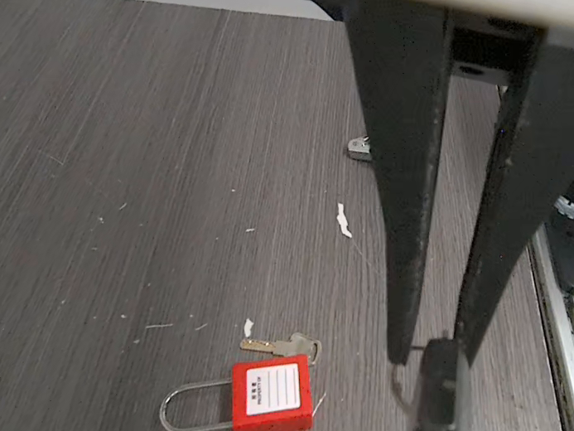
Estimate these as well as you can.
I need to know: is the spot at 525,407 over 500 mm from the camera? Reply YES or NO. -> NO
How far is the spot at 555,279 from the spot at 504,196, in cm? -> Just about 33.7 cm.
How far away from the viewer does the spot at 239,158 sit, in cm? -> 50.5 cm or so.
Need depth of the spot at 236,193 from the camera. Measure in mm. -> I'd estimate 478 mm.
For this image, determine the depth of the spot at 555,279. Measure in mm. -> Roughly 399 mm.
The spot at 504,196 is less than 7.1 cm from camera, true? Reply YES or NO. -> NO
